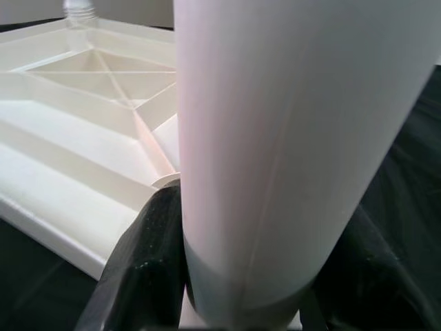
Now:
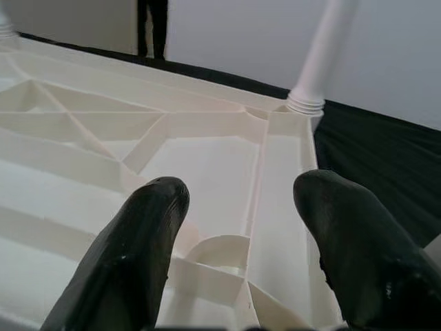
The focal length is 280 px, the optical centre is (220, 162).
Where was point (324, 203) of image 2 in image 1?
on the gripper
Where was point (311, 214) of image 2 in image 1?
on the gripper
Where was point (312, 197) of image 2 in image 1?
on the gripper
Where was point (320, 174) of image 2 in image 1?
on the gripper
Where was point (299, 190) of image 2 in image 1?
on the gripper
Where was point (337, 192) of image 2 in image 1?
on the gripper
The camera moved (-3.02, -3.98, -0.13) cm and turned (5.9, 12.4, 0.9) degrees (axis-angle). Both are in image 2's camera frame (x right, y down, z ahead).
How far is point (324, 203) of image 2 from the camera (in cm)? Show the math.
Same point in image 1: it moves with the camera, so can't triangulate
Depth by eye ≈ 8.1 cm
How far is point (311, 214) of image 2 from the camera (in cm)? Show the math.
Same point in image 1: it moves with the camera, so can't triangulate
Depth by eye ≈ 8.9 cm
